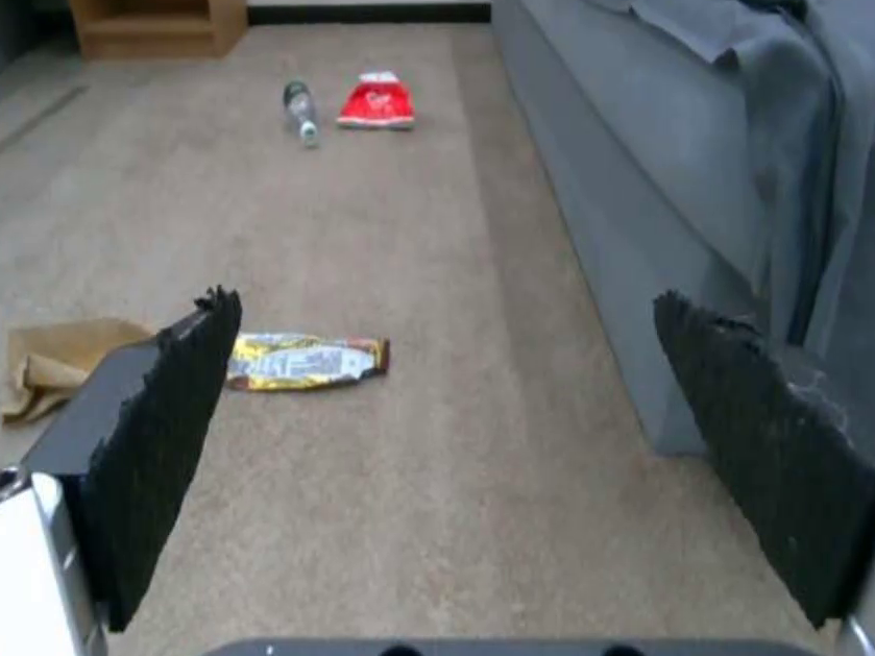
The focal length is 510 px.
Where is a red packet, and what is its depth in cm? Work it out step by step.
Location: (381, 102)
Endpoints: (347, 99), (412, 101)
Span in the image = √((412 − 347)² + (101 − 99)²) = 65 px
Real span ≈ 14.3 cm
Depth = focal length × real span ÷ span in the image = 510 × 14.3 ÷ 65 = 112.2 cm
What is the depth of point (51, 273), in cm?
70.9
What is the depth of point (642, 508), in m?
0.453
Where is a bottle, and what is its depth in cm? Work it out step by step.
Location: (297, 99)
Endpoints: (292, 81), (310, 146)
Span in the image = √((310 − 292)² + (146 − 81)²) = 67 px
Real span ≈ 13.6 cm
Depth = focal length × real span ÷ span in the image = 510 × 13.6 ÷ 67 = 103.5 cm
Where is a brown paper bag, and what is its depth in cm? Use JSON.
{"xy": [50, 358], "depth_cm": 51.7}
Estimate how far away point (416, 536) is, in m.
0.436
